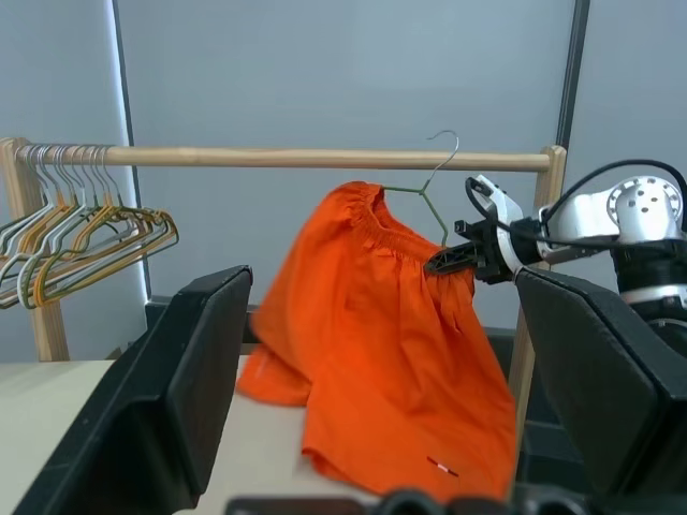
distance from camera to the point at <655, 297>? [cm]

32.9 cm.

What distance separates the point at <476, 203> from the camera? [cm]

45.7 cm.

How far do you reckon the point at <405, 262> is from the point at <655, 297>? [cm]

27.2 cm.

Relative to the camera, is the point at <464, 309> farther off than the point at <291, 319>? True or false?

False.

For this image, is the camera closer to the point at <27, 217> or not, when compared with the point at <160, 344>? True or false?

False.

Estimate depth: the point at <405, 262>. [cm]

54.1 cm.

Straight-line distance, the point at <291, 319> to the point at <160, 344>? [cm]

50.4 cm.

